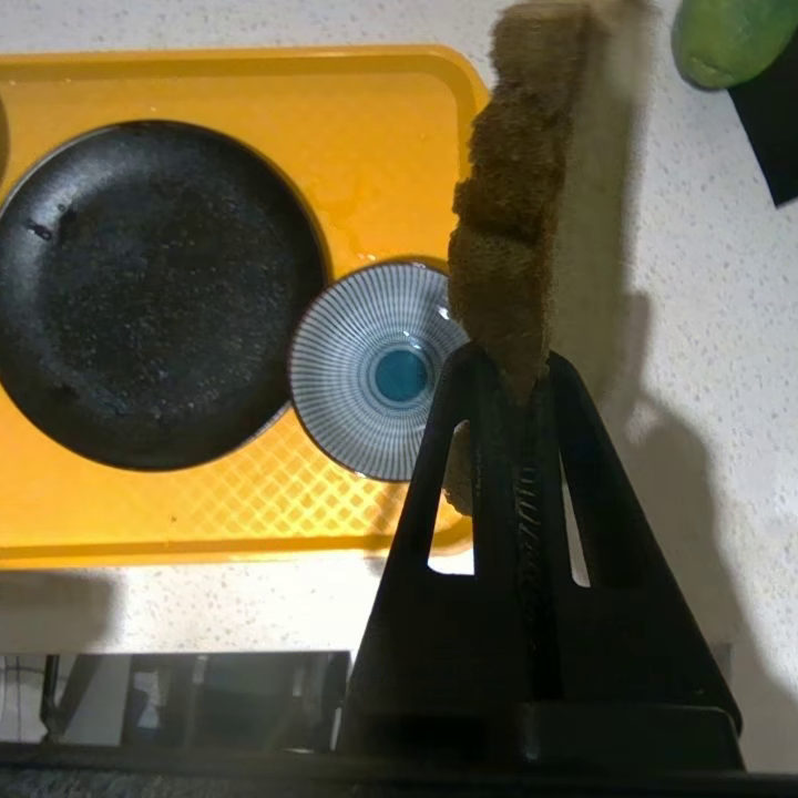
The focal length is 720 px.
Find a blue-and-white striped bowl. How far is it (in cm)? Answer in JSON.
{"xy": [377, 339], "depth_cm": 42.8}
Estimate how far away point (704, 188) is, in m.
0.45
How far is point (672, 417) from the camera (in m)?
0.45
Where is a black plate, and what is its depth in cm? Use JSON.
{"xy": [155, 256], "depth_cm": 42.9}
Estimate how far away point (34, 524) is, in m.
0.44
